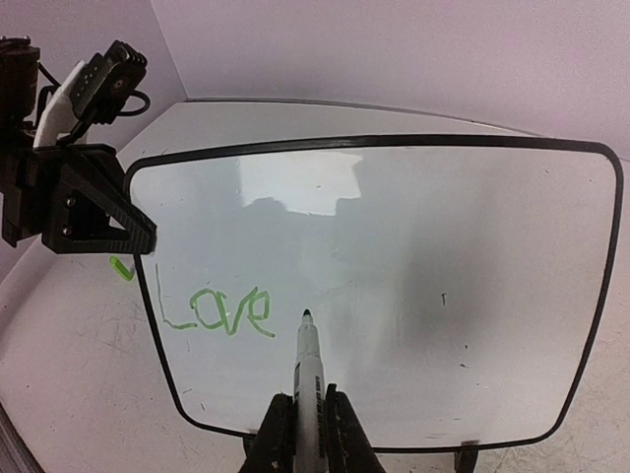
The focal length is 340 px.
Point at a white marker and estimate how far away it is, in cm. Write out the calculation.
Pixel: (307, 379)
Edges: (293, 391), (326, 391)
Span in the image = 326 − 293 = 33 px
Real span ≈ 1.0 cm
Depth = focal length × real span ÷ span in the image = 340 × 1.0 ÷ 33 = 10.3 cm
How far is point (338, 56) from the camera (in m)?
0.56
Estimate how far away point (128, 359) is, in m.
0.32
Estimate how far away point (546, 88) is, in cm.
40.7
